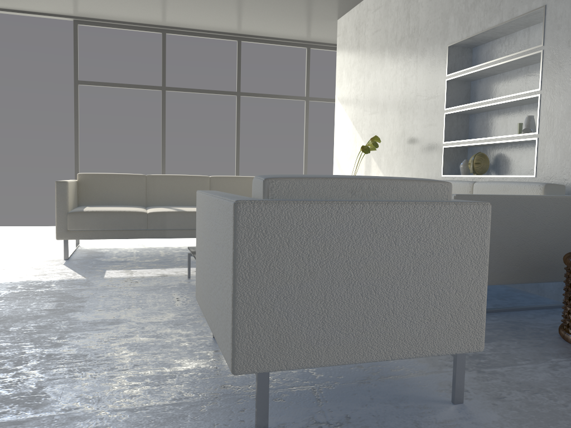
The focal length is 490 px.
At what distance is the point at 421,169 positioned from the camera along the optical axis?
4072 mm

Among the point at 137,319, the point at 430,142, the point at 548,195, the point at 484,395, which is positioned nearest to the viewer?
the point at 484,395

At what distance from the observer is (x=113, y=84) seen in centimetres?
607

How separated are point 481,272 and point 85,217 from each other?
3086 millimetres

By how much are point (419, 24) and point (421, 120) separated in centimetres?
80

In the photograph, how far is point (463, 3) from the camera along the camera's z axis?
3.55 meters

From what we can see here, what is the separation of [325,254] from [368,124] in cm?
393

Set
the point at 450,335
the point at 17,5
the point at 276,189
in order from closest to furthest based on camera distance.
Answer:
the point at 276,189
the point at 450,335
the point at 17,5

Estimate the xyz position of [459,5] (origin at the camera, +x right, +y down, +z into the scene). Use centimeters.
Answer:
(126, -151, 359)

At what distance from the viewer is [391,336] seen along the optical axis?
135 centimetres

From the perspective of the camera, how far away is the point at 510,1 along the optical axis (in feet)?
10.2

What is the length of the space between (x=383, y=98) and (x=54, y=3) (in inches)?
147

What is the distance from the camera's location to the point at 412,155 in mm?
4202

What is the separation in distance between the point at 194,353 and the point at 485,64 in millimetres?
2716

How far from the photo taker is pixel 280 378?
63.3 inches

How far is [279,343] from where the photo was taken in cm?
125

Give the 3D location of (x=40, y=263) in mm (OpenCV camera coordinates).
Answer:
(-1745, 356, 3529)

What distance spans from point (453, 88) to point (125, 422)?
11.0ft

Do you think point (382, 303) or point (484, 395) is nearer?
point (382, 303)

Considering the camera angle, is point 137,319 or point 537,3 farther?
point 537,3

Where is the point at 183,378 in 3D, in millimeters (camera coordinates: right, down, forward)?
(-327, 529, 1588)

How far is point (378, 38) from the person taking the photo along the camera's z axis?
4784 millimetres
